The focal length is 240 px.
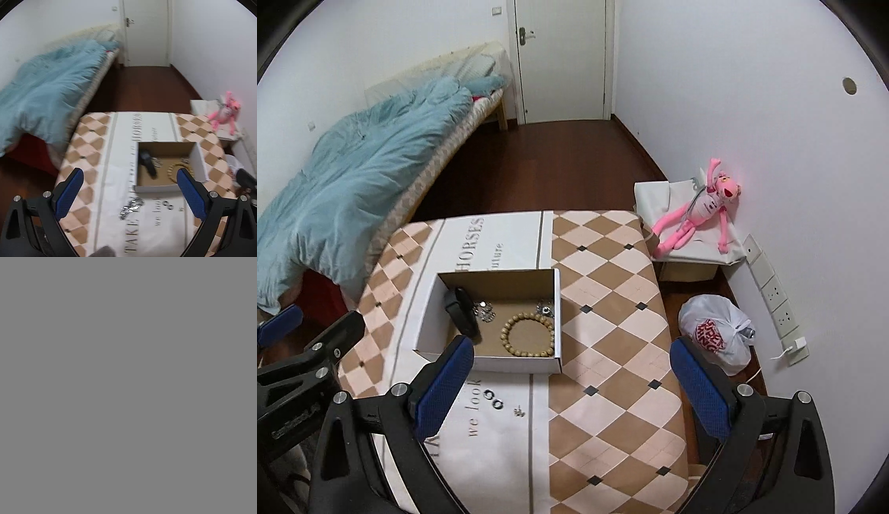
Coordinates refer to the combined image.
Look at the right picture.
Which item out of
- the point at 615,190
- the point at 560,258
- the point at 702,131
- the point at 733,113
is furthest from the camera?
the point at 615,190

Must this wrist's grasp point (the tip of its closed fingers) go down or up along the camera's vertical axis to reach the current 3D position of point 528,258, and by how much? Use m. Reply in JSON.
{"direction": "up", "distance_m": 0.056}

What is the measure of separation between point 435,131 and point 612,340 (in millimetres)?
938

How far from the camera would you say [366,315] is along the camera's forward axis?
340 mm

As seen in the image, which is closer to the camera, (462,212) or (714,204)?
(714,204)

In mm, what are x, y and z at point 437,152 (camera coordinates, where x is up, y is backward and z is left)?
(460, -778, 524)

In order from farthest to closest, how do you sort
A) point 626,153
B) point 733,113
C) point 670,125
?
point 626,153
point 670,125
point 733,113

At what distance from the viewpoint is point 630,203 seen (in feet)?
4.078

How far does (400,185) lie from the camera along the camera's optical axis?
554mm

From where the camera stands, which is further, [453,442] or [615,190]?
[615,190]

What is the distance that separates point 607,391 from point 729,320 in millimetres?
555

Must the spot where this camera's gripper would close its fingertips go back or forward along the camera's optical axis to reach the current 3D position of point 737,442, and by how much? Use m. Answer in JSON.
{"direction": "back", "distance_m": 0.089}

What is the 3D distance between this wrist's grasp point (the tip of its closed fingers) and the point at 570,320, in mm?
219

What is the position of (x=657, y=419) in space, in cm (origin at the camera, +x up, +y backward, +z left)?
(-18.9, -25.0, -10.9)

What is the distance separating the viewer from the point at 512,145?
1.780 meters

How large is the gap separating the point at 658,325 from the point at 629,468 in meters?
0.204

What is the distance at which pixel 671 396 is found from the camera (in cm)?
26.8

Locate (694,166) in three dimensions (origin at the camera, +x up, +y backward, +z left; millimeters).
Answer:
(461, -925, -560)

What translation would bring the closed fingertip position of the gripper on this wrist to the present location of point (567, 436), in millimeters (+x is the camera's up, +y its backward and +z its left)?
(-166, -114, 5)

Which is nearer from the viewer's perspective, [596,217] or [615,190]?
[596,217]

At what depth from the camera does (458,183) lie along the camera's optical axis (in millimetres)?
1420

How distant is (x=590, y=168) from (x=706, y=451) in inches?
62.10

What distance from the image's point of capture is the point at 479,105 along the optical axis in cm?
122.1

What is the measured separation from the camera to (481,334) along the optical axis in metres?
0.330

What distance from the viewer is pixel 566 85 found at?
1825 millimetres

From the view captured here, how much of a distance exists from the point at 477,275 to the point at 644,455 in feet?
1.053

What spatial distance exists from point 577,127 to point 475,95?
1.031 meters
